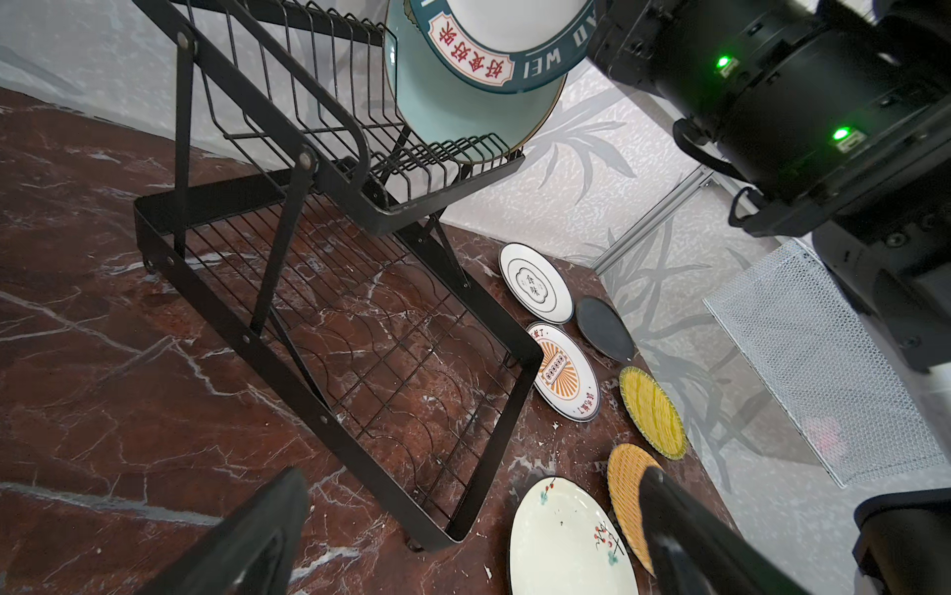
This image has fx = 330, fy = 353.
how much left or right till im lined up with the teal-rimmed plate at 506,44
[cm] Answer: Something like 2.8 cm to the right.
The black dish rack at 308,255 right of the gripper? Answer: No
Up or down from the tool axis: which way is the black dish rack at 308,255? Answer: You'd move down.
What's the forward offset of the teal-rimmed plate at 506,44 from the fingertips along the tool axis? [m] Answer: The teal-rimmed plate at 506,44 is 0.280 m ahead.
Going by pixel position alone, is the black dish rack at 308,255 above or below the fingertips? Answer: The black dish rack at 308,255 appears above the fingertips in the camera image.
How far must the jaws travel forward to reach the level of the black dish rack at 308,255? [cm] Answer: Roughly 36.4 cm ahead of the tips.
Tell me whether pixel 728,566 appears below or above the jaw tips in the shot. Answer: In the shot, pixel 728,566 is below the jaw tips.
